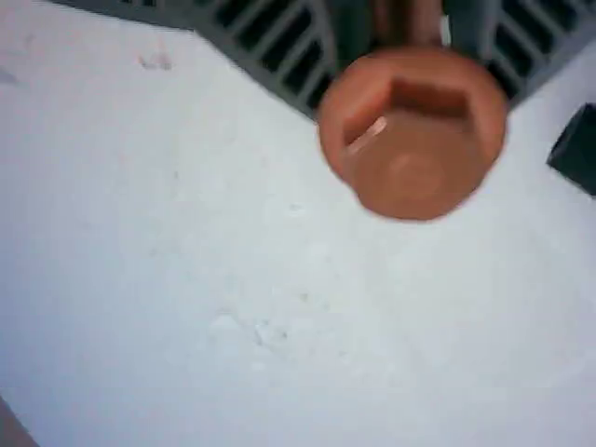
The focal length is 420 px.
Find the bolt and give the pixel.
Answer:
[412, 129]

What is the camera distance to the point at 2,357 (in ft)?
0.523
